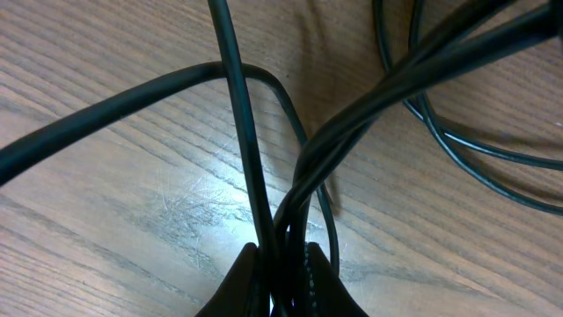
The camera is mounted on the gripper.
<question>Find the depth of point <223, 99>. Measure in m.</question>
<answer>0.152 m</answer>
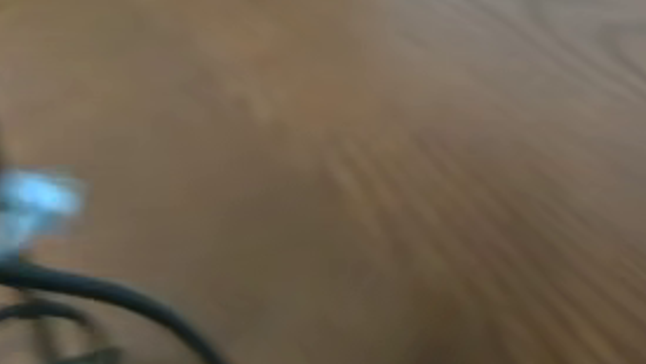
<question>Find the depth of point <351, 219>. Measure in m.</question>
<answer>0.475 m</answer>
